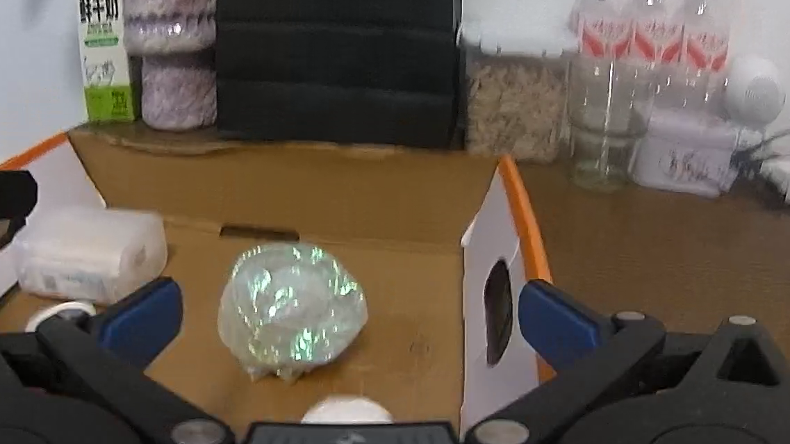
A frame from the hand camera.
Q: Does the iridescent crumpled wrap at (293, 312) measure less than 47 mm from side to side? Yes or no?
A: no
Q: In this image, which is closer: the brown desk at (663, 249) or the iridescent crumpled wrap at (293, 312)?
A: the iridescent crumpled wrap
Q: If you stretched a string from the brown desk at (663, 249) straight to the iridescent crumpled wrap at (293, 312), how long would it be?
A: 290 mm
